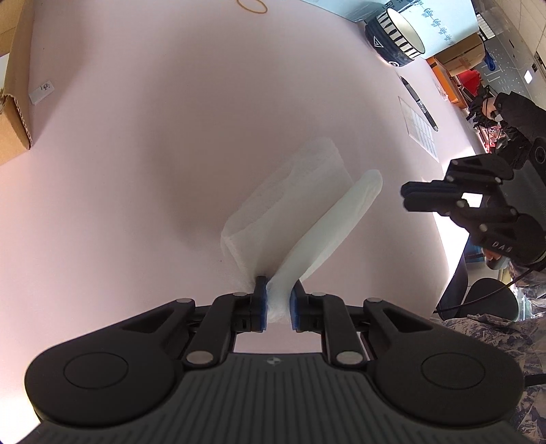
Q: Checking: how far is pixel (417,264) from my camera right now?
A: 0.281m
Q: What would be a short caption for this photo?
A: Robot gripper at work over a pale pink table
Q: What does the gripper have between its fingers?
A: A thin, white, folded sheet
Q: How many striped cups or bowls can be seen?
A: There is one striped cup or bowl.
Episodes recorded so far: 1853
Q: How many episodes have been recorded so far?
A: So far, 1853 episodes have been recorded.
